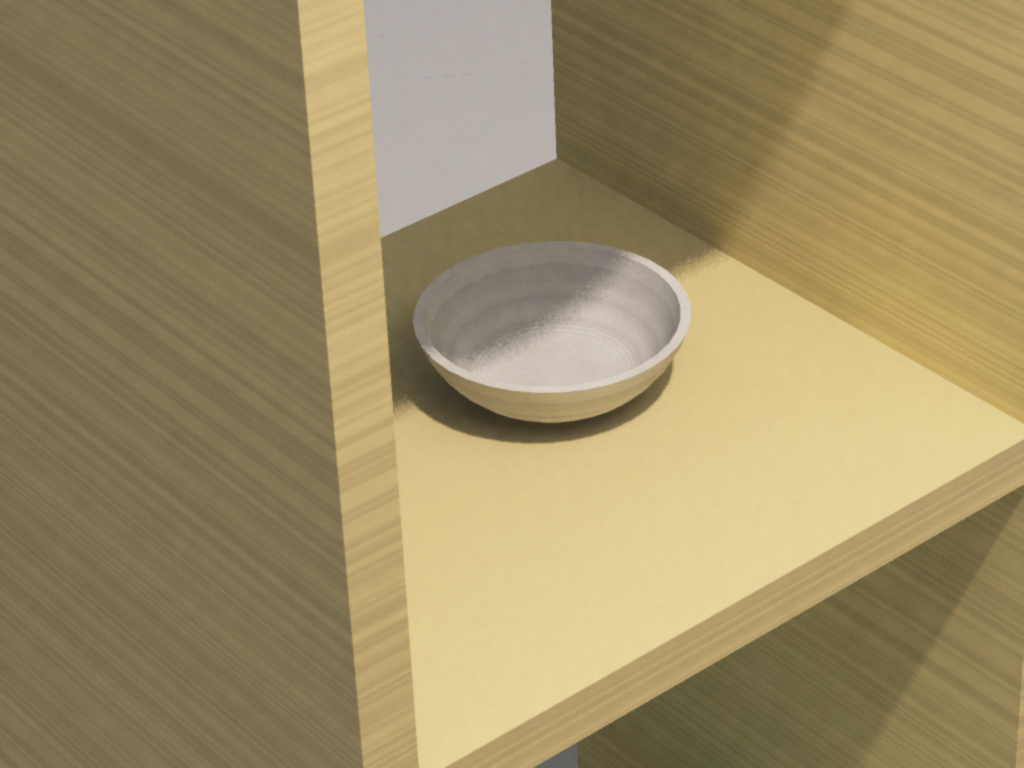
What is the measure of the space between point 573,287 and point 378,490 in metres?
0.23

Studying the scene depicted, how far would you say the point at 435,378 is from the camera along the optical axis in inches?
36.35

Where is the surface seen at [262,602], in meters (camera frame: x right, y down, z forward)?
(-0.061, 0.053, 0.768)

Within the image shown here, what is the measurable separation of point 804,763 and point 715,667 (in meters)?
0.05

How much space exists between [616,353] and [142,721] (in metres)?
0.18

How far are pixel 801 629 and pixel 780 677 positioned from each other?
0.091 feet

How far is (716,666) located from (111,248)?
1.240ft

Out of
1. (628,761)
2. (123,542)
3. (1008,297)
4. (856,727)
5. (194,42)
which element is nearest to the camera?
(194,42)

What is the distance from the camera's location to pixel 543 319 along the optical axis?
0.94 meters

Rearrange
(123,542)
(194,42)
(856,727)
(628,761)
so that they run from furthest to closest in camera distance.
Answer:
1. (628,761)
2. (856,727)
3. (123,542)
4. (194,42)

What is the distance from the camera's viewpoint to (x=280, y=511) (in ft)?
2.43

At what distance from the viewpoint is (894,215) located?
902 millimetres

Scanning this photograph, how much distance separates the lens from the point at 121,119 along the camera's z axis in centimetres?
72.7

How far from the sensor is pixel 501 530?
86.1cm

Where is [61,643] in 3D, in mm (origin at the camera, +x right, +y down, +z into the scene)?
(-126, 73, 882)

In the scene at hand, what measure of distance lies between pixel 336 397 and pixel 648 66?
298mm

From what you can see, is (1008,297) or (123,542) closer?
(123,542)

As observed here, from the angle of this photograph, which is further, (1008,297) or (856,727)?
(856,727)

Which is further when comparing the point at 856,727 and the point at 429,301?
the point at 856,727

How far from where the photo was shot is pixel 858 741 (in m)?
1.02

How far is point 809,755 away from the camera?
104.7 cm

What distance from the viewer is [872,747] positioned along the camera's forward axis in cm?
101.6

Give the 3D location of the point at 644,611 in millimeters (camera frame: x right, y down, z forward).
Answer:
(35, 60, 829)
